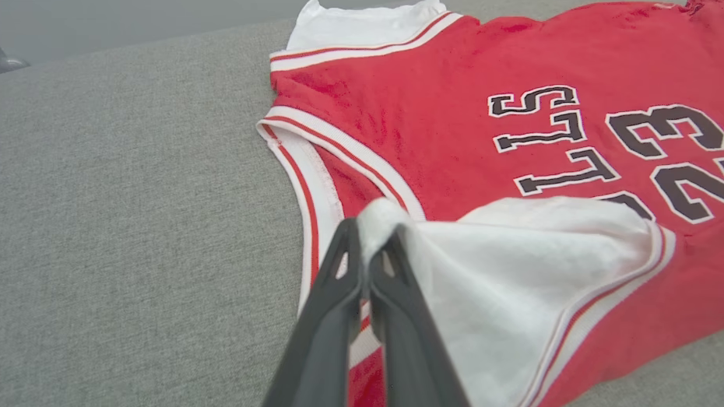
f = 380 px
I need the actual distance from point (75, 157) to point (233, 4), not the on-screen one.
About 38.9cm.
please estimate depth for point (504, 61)
29.7cm, roughly.
What is the distance between the camera and point (507, 26)?
I'd estimate 31.2cm.
Compute the depth of point (75, 157) in camera coordinates.
About 23.5cm.
Which sits in front relative to the camera, point (456, 61) or point (233, 4)?
I'd say point (456, 61).
I need to know: is point (94, 26) nearer the camera than point (425, 212) is?
No.
Calculate the distance from point (507, 26) to point (94, 26).
The distance is about 53.8cm.
